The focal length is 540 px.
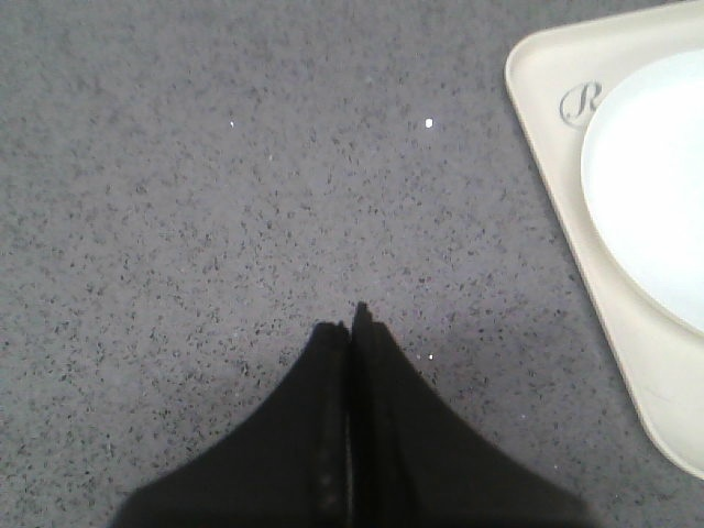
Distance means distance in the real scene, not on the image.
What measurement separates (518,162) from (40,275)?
0.29m

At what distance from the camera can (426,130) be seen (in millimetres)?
344

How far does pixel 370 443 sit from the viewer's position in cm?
8.6

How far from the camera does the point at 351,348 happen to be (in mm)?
118

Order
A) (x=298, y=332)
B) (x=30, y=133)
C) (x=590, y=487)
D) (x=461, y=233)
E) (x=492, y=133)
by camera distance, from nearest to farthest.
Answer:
(x=590, y=487) < (x=298, y=332) < (x=461, y=233) < (x=492, y=133) < (x=30, y=133)

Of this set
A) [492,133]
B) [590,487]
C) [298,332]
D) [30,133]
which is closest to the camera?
[590,487]

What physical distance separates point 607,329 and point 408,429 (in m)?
0.22

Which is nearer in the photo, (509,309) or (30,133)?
(509,309)

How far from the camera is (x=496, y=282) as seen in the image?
29.3cm

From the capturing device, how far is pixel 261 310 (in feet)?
0.97

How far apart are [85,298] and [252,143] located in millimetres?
136

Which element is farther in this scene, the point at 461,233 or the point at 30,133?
the point at 30,133

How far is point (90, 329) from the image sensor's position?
0.30m

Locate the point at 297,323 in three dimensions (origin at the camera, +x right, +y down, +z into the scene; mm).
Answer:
(-30, 45, 290)

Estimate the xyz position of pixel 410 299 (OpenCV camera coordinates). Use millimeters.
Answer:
(31, 33, 292)

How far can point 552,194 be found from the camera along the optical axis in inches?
11.85

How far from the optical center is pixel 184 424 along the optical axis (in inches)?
10.65

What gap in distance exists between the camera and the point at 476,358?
0.28 meters

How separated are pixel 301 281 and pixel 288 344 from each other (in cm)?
3.7

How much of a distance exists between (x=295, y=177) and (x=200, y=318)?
102 mm

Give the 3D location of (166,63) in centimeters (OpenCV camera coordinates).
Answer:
(-13.3, -12.6, 38.9)

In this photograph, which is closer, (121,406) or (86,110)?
(121,406)

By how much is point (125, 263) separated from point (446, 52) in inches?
9.82
